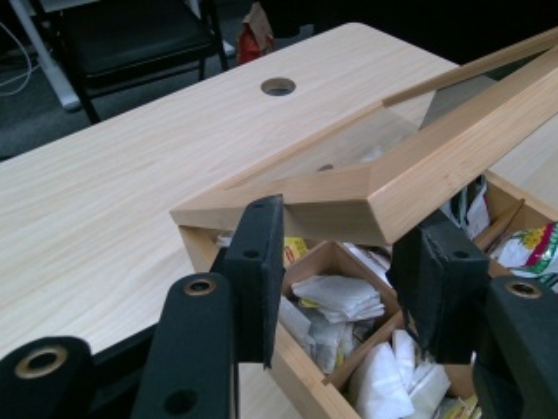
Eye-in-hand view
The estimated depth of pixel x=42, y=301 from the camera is 33 cm.
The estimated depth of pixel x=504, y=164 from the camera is 41 cm.
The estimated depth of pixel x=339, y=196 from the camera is 9 cm.
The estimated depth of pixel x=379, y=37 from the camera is 63 cm.
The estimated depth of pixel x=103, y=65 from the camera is 105 cm.
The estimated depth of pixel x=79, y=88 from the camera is 107 cm.
